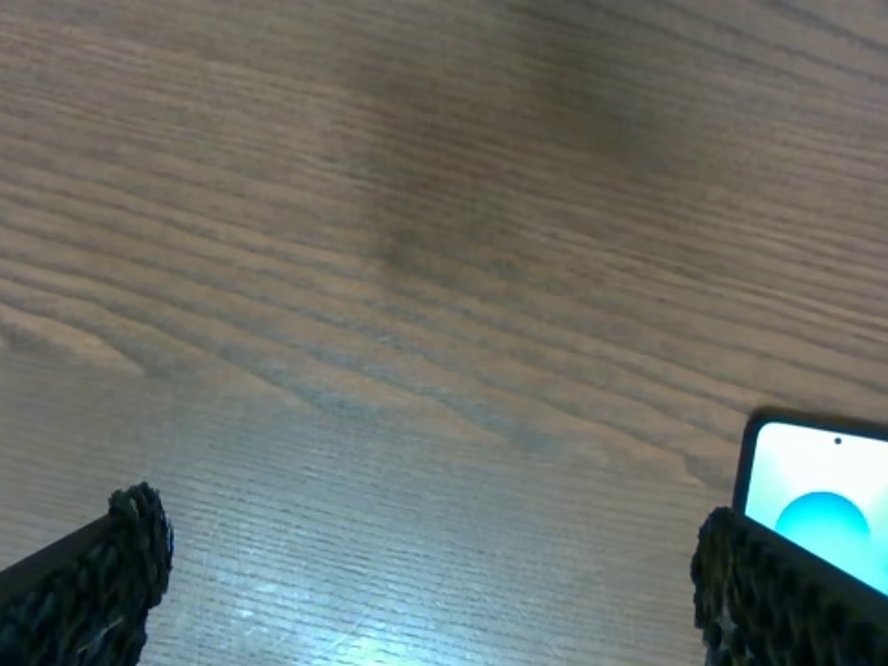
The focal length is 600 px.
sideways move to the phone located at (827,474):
right 18 centimeters
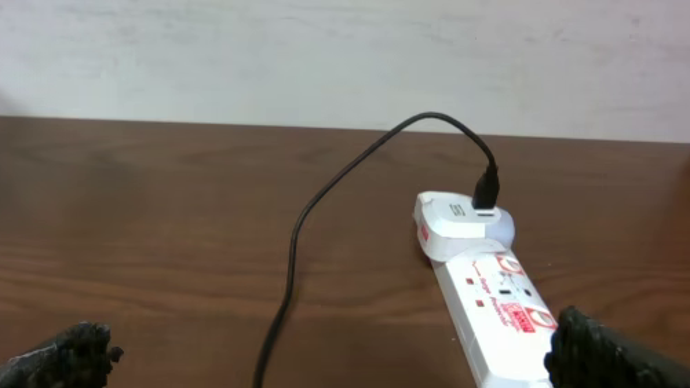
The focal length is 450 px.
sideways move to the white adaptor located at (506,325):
right 12 centimeters
